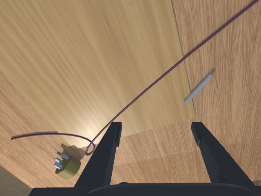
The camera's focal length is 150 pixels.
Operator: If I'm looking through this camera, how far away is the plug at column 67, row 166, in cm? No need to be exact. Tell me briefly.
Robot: From the viewpoint of this photo, the plug at column 67, row 166 is 34 cm away.
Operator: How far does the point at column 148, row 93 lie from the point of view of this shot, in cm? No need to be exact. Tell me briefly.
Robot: The depth of the point at column 148, row 93 is 26 cm.
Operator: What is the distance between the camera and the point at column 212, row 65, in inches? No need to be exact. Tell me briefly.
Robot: Looking through the camera, the point at column 212, row 65 is about 9 in away.
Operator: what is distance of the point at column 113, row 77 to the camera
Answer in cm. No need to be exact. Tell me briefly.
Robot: The distance between the lens and the point at column 113, row 77 is 25 cm.
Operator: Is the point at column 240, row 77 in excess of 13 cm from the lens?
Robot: yes
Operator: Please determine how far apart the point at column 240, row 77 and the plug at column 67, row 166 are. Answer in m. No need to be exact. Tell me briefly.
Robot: The point at column 240, row 77 and the plug at column 67, row 166 are 0.37 m apart.
